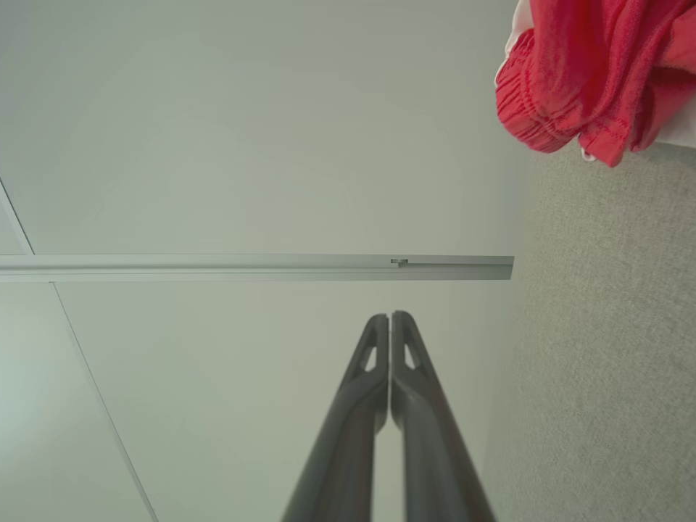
Q1. Is the spot at (107,470) less than 50 centimetres from the camera? Return a boolean.
A1. False

Q2. How far away from the viewer does the spot at (169,499) sit? No need to be exact.
A2. 110 centimetres

Q3. Estimate how far the spot at (107,470) lies from the spot at (452,133) in the physical scene. No need to be exact.
A3. 134 centimetres

Q4. what depth is the spot at (548,135) at
No need to be exact.
A4. 16 centimetres

Q5. the spot at (606,230) or the spot at (133,444) nearer to camera
A5. The spot at (606,230)

Q6. distance the spot at (548,135) and the spot at (133,444)
No need to be exact.
A6. 125 centimetres

Q7. Distance between the spot at (60,38) and the spot at (169,499) please
No need to be exact.
A7. 121 centimetres

